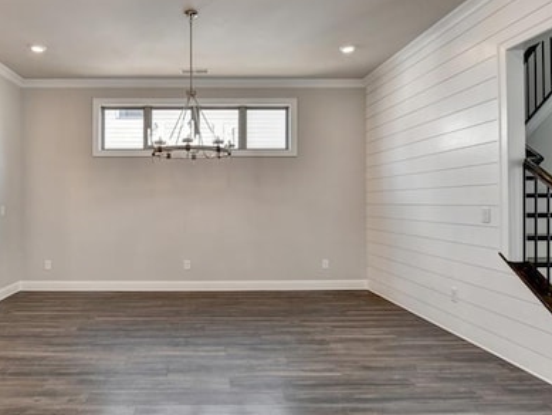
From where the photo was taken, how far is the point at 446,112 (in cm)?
439

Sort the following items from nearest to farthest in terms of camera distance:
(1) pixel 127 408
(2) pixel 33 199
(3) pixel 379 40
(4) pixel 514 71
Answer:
(1) pixel 127 408 → (4) pixel 514 71 → (3) pixel 379 40 → (2) pixel 33 199

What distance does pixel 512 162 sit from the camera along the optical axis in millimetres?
3595

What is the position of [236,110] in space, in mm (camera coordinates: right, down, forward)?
(-616, -1445, 6264)

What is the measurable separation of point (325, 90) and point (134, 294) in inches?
159

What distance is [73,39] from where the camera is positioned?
170 inches

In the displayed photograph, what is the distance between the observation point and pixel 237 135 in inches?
246

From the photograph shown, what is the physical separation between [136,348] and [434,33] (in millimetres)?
4246

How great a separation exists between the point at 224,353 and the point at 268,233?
2.79 metres

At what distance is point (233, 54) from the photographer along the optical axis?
199 inches

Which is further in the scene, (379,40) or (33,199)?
(33,199)

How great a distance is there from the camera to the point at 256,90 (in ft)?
20.5

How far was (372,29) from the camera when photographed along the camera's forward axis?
178 inches

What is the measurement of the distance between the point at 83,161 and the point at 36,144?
725 millimetres

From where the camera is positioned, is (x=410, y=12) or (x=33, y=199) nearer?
(x=410, y=12)

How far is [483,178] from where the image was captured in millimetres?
3848

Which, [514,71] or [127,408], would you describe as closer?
[127,408]

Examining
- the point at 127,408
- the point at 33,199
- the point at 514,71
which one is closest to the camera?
the point at 127,408

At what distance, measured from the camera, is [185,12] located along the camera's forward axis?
12.5 ft

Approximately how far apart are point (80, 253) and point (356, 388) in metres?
4.45

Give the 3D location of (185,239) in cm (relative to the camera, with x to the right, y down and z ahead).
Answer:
(-135, 47, 608)

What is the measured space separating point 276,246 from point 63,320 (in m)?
3.05

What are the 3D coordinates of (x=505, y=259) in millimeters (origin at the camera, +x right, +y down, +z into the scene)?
(1788, 409, 3607)
